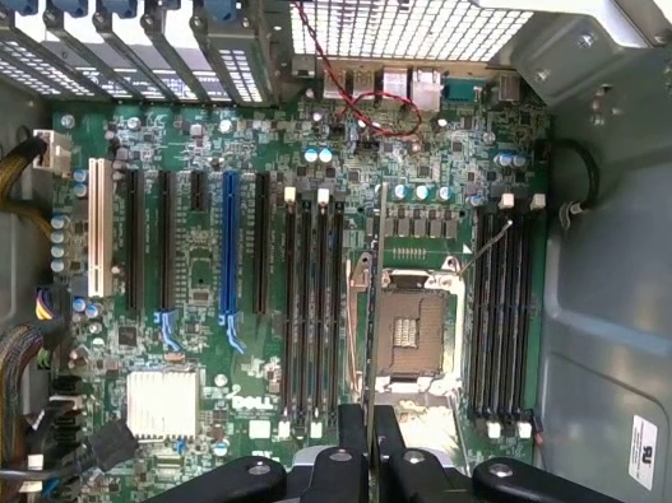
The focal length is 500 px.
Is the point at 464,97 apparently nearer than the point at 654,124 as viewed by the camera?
No

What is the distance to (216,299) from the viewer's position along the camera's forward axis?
12.86 inches

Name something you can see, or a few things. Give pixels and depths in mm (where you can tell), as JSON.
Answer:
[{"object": "motherboard", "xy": [194, 298], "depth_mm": 325}, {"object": "processor socket", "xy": [411, 331], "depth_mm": 330}, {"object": "ram", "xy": [370, 298]}]

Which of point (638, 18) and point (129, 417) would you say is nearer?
point (638, 18)

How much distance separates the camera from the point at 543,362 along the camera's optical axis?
1.081ft

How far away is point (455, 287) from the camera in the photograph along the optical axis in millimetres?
330

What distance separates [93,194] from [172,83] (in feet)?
0.28

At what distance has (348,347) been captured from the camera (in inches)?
12.91

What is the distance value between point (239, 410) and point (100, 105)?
21.8 cm

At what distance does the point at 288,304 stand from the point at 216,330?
2.02 inches

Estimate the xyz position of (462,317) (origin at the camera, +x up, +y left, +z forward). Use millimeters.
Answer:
(-44, -83, 331)

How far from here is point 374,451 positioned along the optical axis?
13.0 centimetres

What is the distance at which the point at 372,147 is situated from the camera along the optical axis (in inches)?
12.63

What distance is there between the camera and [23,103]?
30.4 cm

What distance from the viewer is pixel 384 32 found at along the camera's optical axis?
0.26 metres

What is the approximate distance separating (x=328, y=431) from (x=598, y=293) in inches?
7.23

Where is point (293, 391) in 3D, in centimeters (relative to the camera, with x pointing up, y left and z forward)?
(-9.2, 2.8, 32.5)

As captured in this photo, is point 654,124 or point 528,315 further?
point 528,315
